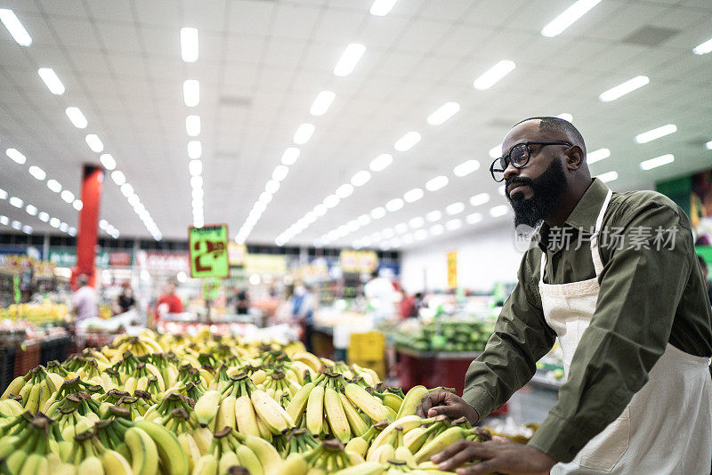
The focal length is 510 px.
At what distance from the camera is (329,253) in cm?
2891

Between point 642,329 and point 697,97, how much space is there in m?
8.06

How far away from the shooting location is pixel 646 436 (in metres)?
1.54

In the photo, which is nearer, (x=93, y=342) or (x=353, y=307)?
(x=93, y=342)

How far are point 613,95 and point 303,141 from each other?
5516 mm

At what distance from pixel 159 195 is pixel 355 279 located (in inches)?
272

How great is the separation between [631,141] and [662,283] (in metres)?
9.71

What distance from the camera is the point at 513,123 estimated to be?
8.73 meters

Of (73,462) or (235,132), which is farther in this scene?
(235,132)

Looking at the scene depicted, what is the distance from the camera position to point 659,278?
4.13 feet

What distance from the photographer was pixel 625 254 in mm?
1311

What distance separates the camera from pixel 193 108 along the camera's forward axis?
8438 mm

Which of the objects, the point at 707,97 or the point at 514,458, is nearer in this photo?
the point at 514,458

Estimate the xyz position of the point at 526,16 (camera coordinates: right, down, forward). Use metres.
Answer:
(1.86, -2.41, 5.54)

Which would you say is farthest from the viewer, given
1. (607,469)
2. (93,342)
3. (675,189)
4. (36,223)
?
(36,223)

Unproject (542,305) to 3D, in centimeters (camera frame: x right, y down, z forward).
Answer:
(68, 25, 185)

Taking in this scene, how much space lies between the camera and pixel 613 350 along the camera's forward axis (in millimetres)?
1168

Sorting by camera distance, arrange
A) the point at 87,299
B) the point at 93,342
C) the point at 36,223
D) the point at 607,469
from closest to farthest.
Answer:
the point at 607,469, the point at 93,342, the point at 87,299, the point at 36,223

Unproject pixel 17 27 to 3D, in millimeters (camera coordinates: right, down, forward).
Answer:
(-3948, -2454, 5922)

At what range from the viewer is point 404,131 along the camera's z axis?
943 centimetres

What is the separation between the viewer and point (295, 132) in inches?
376

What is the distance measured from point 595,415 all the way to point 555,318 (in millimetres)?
681

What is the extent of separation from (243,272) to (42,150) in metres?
11.7
